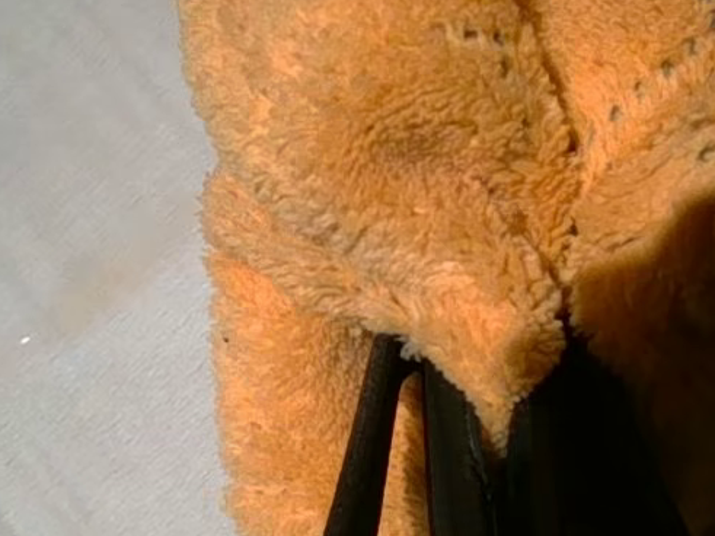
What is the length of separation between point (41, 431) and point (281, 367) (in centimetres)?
5.7

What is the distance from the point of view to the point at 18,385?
0.168 meters

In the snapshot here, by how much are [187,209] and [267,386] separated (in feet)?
0.142

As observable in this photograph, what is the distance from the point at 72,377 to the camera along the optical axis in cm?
16.5

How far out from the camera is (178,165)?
0.542 ft

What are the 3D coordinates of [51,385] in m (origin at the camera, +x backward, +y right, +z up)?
(-0.166, -0.053, -0.021)

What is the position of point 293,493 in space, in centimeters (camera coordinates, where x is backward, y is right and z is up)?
(-13.3, -0.9, -3.2)

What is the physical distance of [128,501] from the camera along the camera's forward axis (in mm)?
157

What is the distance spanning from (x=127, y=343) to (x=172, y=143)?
0.035 meters

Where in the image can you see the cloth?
(621,86)

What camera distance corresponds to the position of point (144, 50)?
17.1 cm

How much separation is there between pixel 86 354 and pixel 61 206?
27 mm

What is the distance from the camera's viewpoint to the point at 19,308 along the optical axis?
17.1cm

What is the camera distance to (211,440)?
0.154 meters

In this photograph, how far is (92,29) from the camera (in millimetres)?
176
